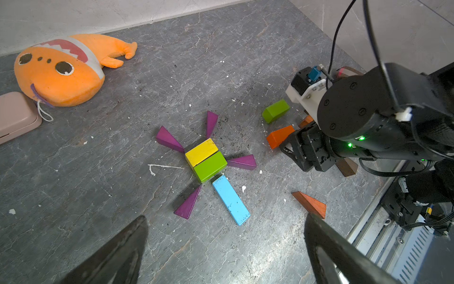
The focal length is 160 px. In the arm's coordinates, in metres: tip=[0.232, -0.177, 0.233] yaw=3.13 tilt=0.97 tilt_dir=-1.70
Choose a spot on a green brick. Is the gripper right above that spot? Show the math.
Green brick: pixel (278, 108)
Going straight down, the gripper lands at: (205, 226)
Error right in the picture ≈ 0.158 m
Error up in the picture ≈ 0.235 m
Picture right, in the arm's axes = (cos(yaw), sin(yaw)) = (cos(3.13), sin(3.13)) = (-1.000, 0.012)
Picture up, in the arm's axes = (-sin(yaw), cos(yaw)) = (-0.012, -1.000)
Move = error right · picture right + error up · picture up = 0.158 · (-1.000, 0.012) + 0.235 · (-0.012, -1.000) = (-0.161, -0.233) m
New position = tip + move = (0.232, -0.177) + (-0.161, -0.233) = (0.071, -0.410) m
Distance to move = √((-0.161)² + (-0.233)²) = 0.283 m
Lined up (within 0.02 m)? 0.283 ≥ 0.02, so no
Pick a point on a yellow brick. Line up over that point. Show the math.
Yellow brick: pixel (204, 150)
Going straight down, the gripper lands at: (205, 226)
Error right in the picture ≈ -0.012 m
Error up in the picture ≈ 0.123 m
Picture right, in the arm's axes = (cos(yaw), sin(yaw)) = (cos(3.13), sin(3.13)) = (-1.000, 0.012)
Picture up, in the arm's axes = (-sin(yaw), cos(yaw)) = (-0.012, -1.000)
Move = error right · picture right + error up · picture up = -0.012 · (-1.000, 0.012) + 0.123 · (-0.012, -1.000) = (0.011, -0.123) m
New position = tip + move = (0.232, -0.177) + (0.011, -0.123) = (0.243, -0.300) m
Distance to move = √(0.011² + (-0.123)²) = 0.123 m
Lined up before the move (within 0.02 m)? 0.123 ≥ 0.02, so no
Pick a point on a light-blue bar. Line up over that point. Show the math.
Light-blue bar: pixel (240, 213)
Going straight down, the gripper lands at: (205, 226)
Error right in the picture ≈ 0.061 m
Error up in the picture ≈ 0.020 m
Picture right, in the arm's axes = (cos(yaw), sin(yaw)) = (cos(3.13), sin(3.13)) = (-1.000, 0.012)
Picture up, in the arm's axes = (-sin(yaw), cos(yaw)) = (-0.012, -1.000)
Move = error right · picture right + error up · picture up = 0.061 · (-1.000, 0.012) + 0.020 · (-0.012, -1.000) = (-0.061, -0.019) m
New position = tip + move = (0.232, -0.177) + (-0.061, -0.019) = (0.171, -0.196) m
Distance to move = √((-0.061)² + (-0.019)²) = 0.064 m
Lined up before the move (within 0.02 m)? 0.064 ≥ 0.02, so no
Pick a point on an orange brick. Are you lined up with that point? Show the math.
Orange brick: pixel (273, 140)
Going straight down, the gripper lands at: (205, 226)
Error right in the picture ≈ 0.140 m
Error up in the picture ≈ 0.160 m
Picture right, in the arm's axes = (cos(yaw), sin(yaw)) = (cos(3.13), sin(3.13)) = (-1.000, 0.012)
Picture up, in the arm's axes = (-sin(yaw), cos(yaw)) = (-0.012, -1.000)
Move = error right · picture right + error up · picture up = 0.140 · (-1.000, 0.012) + 0.160 · (-0.012, -1.000) = (-0.142, -0.158) m
New position = tip + move = (0.232, -0.177) + (-0.142, -0.158) = (0.090, -0.335) m
Distance to move = √((-0.142)² + (-0.158)²) = 0.212 m
Lined up (within 0.02 m)? 0.212 ≥ 0.02, so no
